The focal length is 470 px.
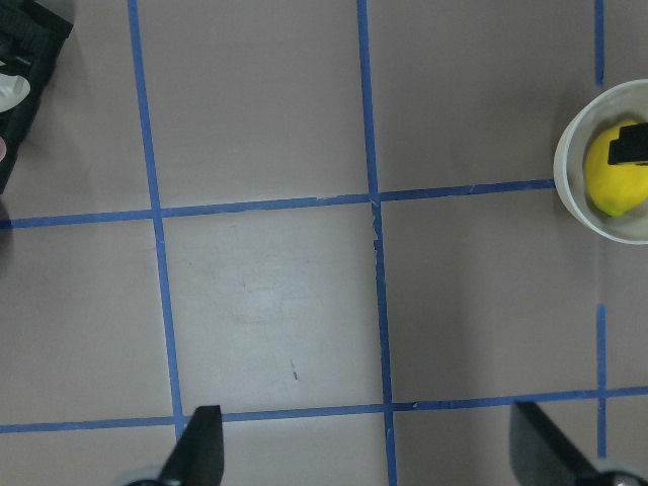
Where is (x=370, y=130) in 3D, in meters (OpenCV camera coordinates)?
(0.046, -0.122, 0.498)

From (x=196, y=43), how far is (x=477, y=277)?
39.0cm

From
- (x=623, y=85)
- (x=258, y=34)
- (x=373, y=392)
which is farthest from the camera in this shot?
(x=373, y=392)

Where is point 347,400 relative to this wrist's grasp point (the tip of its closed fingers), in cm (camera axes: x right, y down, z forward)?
(1.1, 11.9, 37.1)

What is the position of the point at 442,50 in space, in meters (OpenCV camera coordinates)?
(0.121, -0.203, 0.488)

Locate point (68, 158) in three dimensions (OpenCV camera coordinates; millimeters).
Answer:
(-280, -94, 508)

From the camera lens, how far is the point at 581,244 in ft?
1.673

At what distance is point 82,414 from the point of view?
1.770ft

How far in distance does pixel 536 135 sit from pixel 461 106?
0.086 m

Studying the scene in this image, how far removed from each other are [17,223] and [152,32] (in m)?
0.255

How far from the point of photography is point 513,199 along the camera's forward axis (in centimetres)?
50.5

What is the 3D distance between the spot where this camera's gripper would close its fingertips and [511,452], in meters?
0.048

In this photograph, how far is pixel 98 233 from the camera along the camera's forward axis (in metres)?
0.516

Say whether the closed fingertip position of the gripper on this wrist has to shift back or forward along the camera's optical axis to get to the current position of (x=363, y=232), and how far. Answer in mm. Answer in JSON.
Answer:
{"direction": "forward", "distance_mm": 349}

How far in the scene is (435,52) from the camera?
1.602 feet

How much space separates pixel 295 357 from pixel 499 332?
229 mm

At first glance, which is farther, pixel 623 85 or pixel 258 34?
pixel 258 34

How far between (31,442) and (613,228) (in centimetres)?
68.9

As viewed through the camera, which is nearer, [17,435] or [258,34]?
[258,34]

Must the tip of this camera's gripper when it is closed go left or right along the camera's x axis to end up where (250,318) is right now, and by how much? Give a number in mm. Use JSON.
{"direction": "left", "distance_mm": 97}

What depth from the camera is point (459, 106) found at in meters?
0.494

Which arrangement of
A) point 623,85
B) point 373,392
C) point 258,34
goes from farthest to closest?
point 373,392
point 258,34
point 623,85

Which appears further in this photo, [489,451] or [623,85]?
[489,451]

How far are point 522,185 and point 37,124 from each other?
52.6 centimetres

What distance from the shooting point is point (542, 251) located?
0.510 metres

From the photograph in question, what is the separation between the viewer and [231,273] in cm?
51.8

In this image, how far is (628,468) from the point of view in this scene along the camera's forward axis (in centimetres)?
53.4
